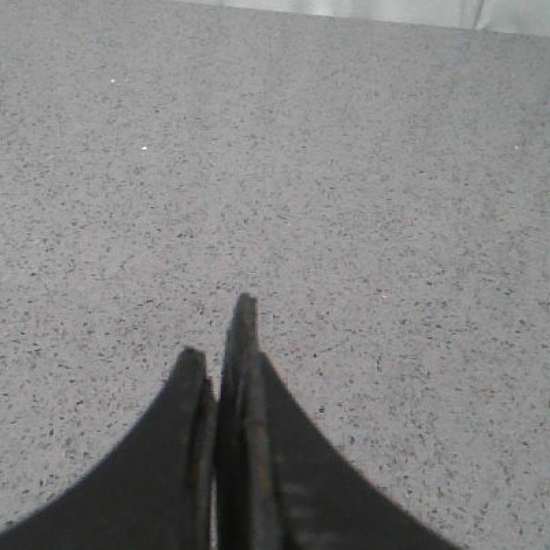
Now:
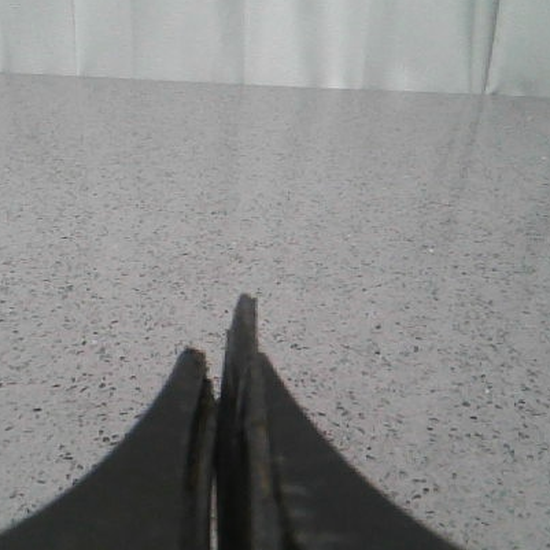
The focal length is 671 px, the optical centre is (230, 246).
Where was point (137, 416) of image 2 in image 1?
hidden
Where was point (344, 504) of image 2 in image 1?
on the gripper
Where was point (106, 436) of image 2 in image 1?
hidden
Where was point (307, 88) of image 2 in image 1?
[291, 14]
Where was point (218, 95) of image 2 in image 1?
[195, 23]
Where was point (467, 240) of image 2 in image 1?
[416, 278]
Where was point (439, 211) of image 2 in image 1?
[397, 232]
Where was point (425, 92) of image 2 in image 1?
[414, 22]
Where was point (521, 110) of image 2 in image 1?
[508, 58]
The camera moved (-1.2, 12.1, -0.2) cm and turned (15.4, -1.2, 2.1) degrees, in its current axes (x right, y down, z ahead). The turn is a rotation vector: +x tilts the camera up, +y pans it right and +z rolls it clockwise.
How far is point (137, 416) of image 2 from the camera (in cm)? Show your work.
Same point in image 1: hidden, so can't triangulate
Depth ≈ 23.2 cm
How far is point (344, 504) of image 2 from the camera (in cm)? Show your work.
Same point in image 1: it moves with the camera, so can't triangulate
Depth ≈ 7.2 cm
